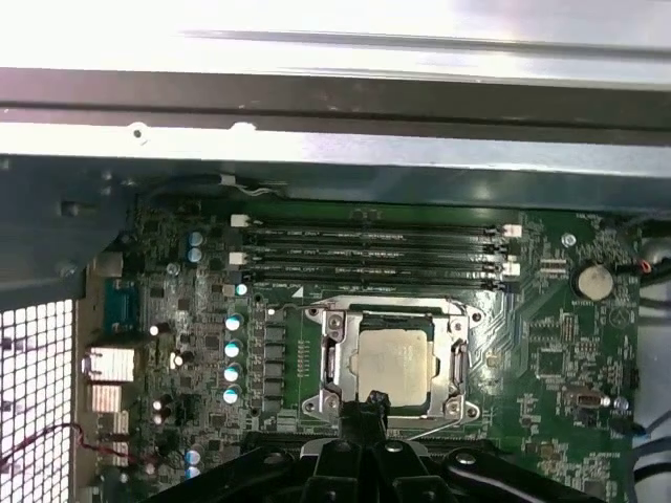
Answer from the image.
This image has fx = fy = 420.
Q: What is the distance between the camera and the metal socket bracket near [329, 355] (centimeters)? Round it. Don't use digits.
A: Twenty-four centimetres
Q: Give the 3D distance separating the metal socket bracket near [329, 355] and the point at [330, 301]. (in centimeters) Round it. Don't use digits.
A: Three centimetres
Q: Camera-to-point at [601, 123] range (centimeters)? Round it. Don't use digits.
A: Nine centimetres
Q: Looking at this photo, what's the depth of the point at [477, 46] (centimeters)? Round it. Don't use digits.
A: Twenty-six centimetres
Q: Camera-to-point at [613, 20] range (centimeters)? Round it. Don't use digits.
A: Twenty-six centimetres
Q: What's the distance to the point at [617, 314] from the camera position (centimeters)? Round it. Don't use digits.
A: Twenty-four centimetres
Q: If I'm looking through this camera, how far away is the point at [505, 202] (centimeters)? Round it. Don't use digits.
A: Twenty-two centimetres
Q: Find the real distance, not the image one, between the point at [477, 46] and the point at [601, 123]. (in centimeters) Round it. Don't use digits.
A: Twenty centimetres
